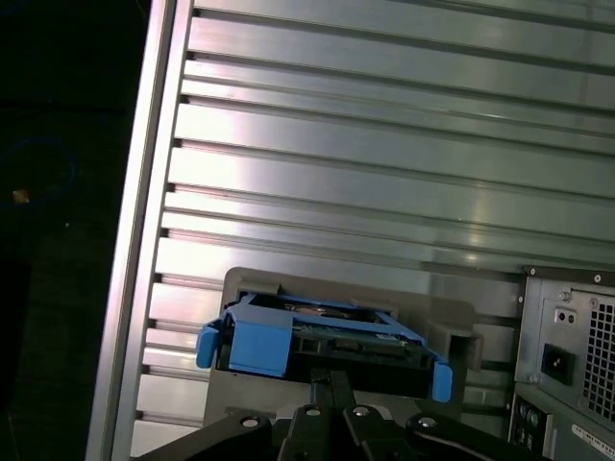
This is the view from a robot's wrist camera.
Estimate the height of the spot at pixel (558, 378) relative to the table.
It's 0.043 metres up.
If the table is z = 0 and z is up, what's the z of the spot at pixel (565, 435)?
It's 0.074 metres up.
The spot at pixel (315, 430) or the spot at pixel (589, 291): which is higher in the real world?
The spot at pixel (315, 430) is higher.
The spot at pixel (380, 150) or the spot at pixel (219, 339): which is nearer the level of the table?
The spot at pixel (380, 150) is lower.
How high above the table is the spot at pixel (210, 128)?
Its height is 0.000 metres.
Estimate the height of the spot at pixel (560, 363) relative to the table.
Its height is 0.043 metres.
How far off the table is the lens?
The camera is at 0.332 metres.
